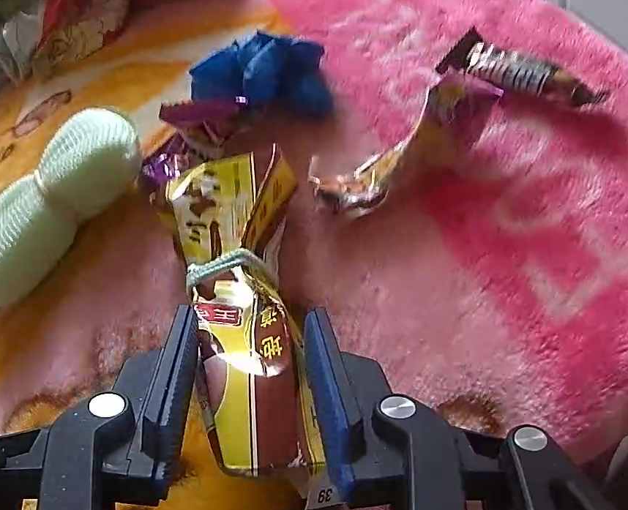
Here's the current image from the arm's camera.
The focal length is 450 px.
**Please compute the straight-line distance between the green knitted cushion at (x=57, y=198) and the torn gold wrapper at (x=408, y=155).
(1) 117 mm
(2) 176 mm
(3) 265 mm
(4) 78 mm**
(2) 176 mm

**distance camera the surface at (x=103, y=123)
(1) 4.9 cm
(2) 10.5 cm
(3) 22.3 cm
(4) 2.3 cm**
(3) 22.3 cm

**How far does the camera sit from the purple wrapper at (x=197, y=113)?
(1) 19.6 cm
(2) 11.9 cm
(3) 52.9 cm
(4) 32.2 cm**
(1) 19.6 cm

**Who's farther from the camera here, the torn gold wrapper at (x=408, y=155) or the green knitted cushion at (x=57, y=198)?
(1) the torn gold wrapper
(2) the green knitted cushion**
(2) the green knitted cushion

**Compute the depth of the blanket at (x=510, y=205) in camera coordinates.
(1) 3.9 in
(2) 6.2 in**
(2) 6.2 in

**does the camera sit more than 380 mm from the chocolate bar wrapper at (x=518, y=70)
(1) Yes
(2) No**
(2) No

